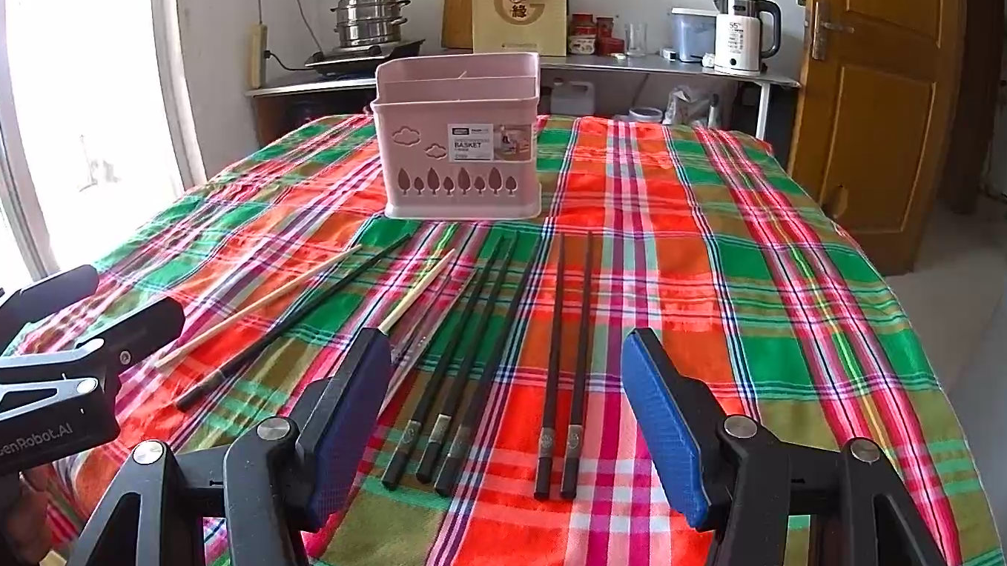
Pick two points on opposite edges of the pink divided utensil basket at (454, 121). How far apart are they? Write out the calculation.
True size: about 13.8 cm
Opposite edges: (377, 138), (534, 135)
Apparent size = sqrt((534 - 377)^2 + (138 - 135)^2) = 157 px
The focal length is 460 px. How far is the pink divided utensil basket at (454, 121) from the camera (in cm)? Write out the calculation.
Distance from the camera = focal length * true size / apparent size = 460 * 13.8 / 157 = 40.4 cm
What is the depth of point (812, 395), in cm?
20.1
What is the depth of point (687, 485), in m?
0.065
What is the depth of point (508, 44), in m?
1.419
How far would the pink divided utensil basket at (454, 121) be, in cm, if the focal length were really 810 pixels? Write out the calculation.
Distance from the camera = focal length * true size / apparent size = 810 * 13.8 / 157 = 71.2 cm
